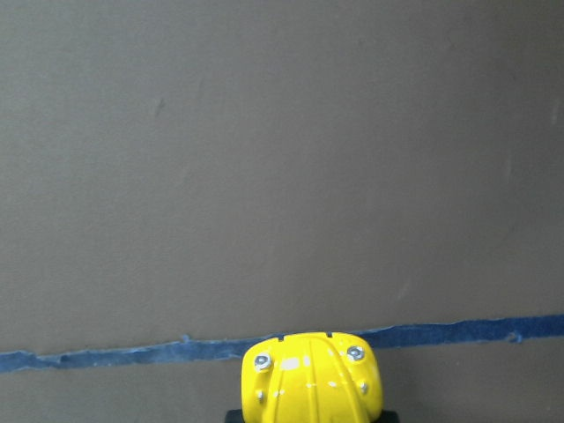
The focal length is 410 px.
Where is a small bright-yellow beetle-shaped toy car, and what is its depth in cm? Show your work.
Location: (318, 376)
Edge pixels: (241, 377), (379, 377)
Apparent span = 379 - 241 = 138 px
True span ≈ 4.5 cm
Distance from the camera = focal length * true span / apparent span = 410 * 4.5 / 138 = 13.4 cm
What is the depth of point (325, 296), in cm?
18.0
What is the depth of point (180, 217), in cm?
18.1
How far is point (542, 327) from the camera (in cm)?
18.0
